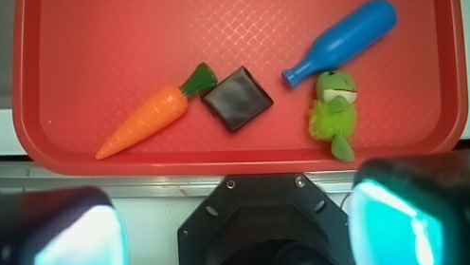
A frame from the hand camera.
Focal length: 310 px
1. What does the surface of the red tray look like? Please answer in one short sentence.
The red tray has a fine, crisscross textured pattern on its surface.
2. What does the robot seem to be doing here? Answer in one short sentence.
It seems to be getting ready to pick up an object from the tray.
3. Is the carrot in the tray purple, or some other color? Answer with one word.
Orange
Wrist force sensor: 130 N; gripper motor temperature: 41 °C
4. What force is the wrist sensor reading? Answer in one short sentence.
The wrist force sensor is reading 130 N.
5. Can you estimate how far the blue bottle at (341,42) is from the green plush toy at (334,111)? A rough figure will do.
Roughly 61 mm.
